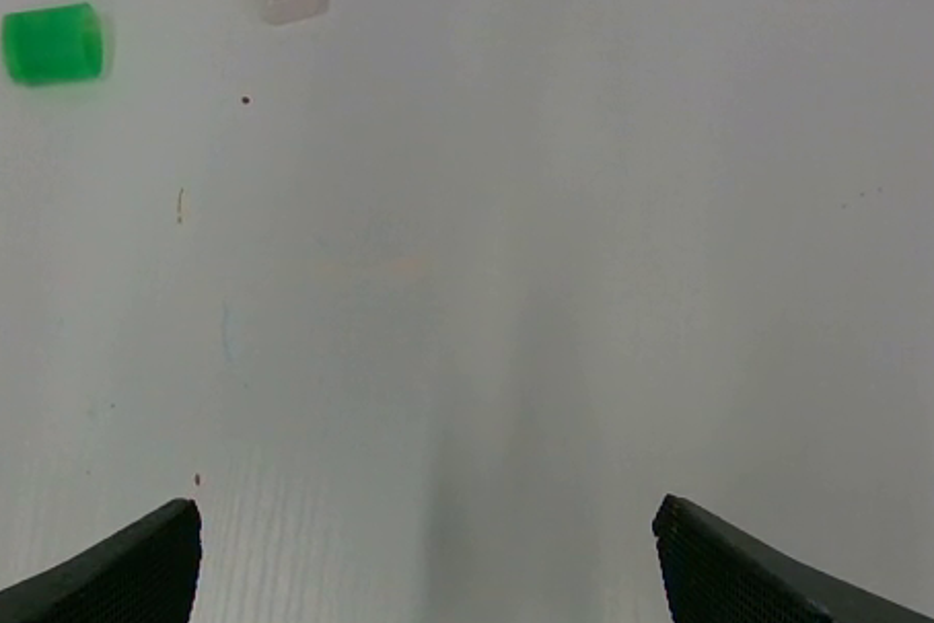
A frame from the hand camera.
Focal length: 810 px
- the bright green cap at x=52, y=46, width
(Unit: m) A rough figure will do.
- 0.03 m
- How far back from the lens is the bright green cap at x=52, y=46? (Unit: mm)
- 284 mm
